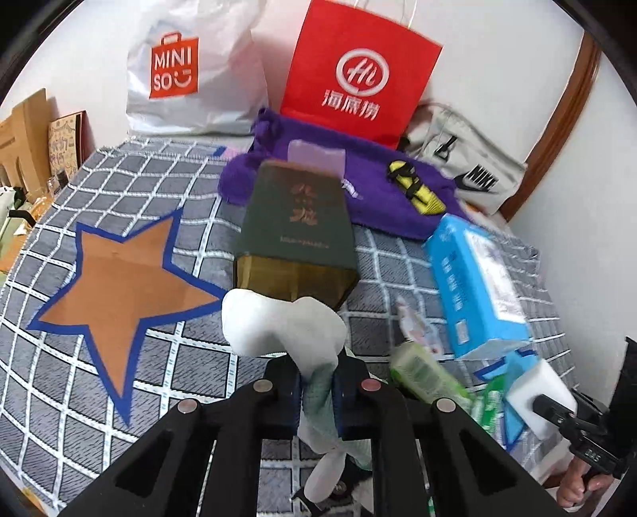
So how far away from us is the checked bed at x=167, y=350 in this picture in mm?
140 mm

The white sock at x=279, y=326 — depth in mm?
88 mm

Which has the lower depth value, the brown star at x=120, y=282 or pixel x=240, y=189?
The brown star at x=120, y=282

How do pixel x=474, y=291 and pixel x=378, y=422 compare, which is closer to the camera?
Pixel x=378, y=422

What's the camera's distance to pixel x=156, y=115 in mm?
258 mm

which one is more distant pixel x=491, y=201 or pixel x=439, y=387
Pixel x=491, y=201

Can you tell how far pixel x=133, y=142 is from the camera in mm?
257 mm

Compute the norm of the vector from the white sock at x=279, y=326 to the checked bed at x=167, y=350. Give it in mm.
106 mm

